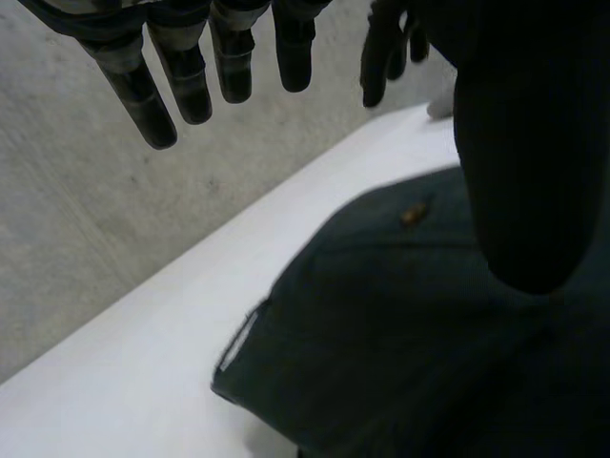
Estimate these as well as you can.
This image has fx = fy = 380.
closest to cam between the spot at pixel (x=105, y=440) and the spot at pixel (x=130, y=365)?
spot at pixel (x=105, y=440)
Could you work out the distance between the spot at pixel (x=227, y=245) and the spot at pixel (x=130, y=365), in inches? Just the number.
9.3
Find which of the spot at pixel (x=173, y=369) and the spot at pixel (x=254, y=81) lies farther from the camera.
spot at pixel (x=254, y=81)
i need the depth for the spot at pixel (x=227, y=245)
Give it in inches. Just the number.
22.5
